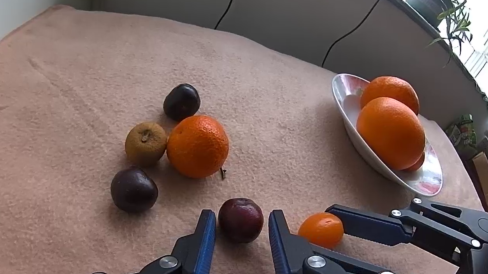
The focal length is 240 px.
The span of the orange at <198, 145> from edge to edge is 3.5 centimetres.
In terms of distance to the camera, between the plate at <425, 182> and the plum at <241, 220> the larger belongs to the plate.
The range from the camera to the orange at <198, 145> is 12.9 centimetres.
